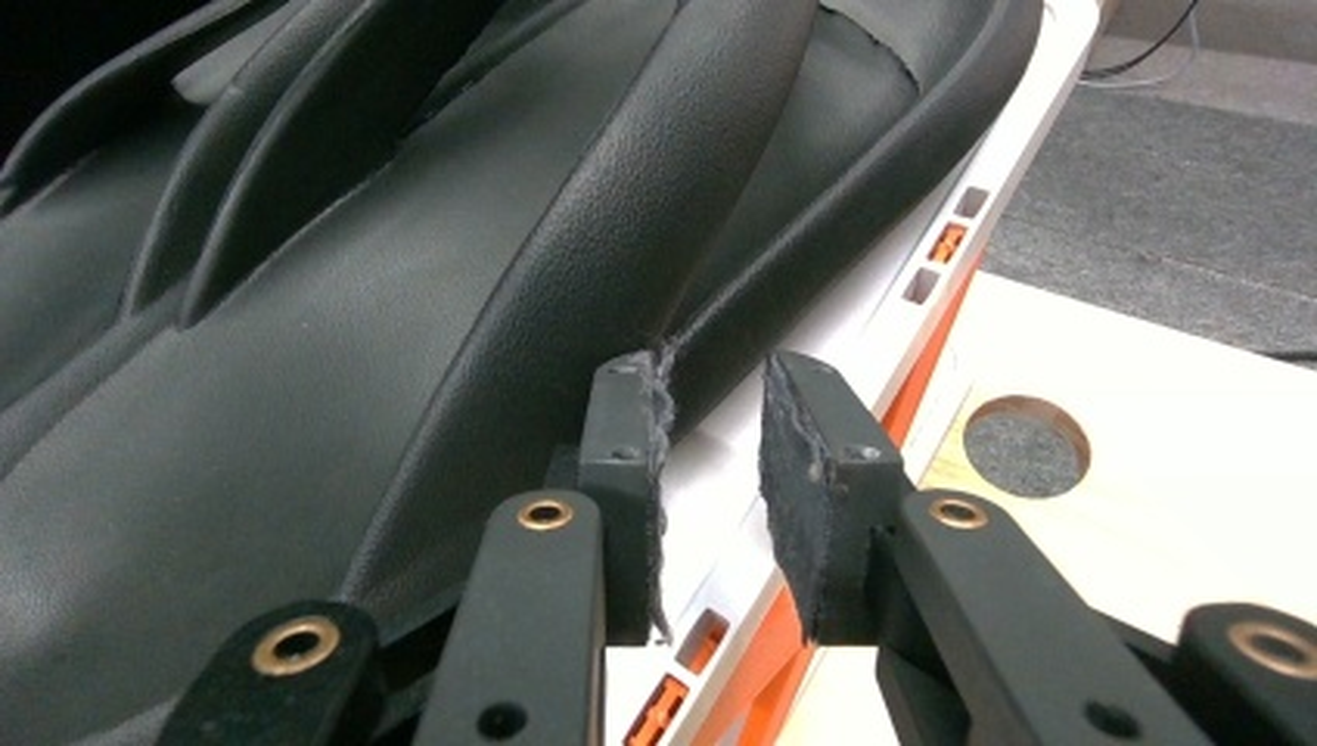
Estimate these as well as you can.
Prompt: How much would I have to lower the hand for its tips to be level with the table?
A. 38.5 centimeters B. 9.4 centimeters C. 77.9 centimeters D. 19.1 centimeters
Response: D. 19.1 centimeters

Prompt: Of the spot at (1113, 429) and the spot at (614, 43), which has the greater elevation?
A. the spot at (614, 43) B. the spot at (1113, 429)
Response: A. the spot at (614, 43)

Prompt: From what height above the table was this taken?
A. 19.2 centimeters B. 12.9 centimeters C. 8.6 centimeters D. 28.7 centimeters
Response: D. 28.7 centimeters

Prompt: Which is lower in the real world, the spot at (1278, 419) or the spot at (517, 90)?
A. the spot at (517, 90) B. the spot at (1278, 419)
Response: B. the spot at (1278, 419)

